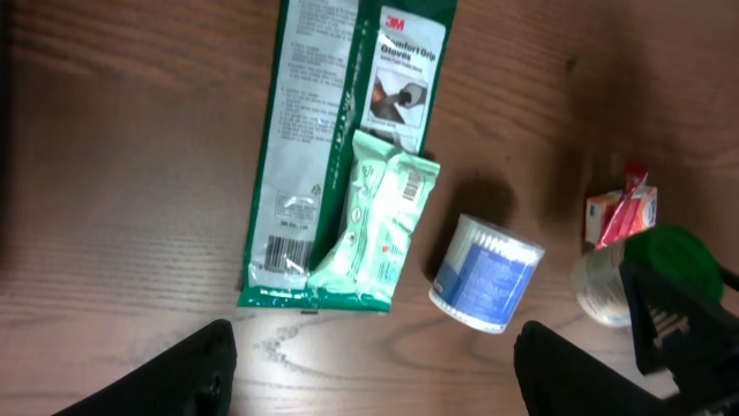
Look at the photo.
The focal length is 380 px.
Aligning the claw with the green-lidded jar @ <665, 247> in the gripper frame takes 8.7 in to the right and 3.0 in down.
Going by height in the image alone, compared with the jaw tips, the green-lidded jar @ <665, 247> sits higher.
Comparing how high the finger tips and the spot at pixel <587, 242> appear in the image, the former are lower.
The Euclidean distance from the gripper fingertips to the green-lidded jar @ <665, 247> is 11.3 in.
